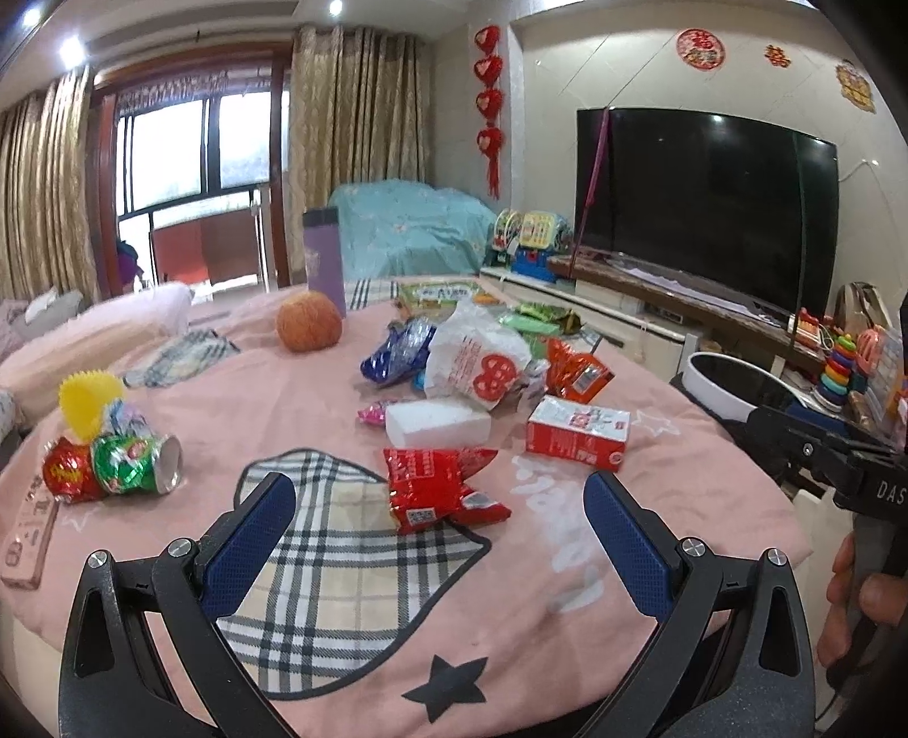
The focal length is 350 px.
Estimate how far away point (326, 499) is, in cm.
23.4
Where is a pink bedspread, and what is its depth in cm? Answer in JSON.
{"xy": [543, 606], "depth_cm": 16.0}
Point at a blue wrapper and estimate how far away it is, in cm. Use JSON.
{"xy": [402, 357], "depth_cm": 36.9}
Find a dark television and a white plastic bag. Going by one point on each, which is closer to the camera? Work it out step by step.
Dark television: pixel (695, 193), depth ~ 95.0 cm
White plastic bag: pixel (477, 357), depth ~ 31.0 cm
Depths: 31.0 < 95.0
Answer: white plastic bag
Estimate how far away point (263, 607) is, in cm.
15.3
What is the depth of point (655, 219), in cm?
115.0
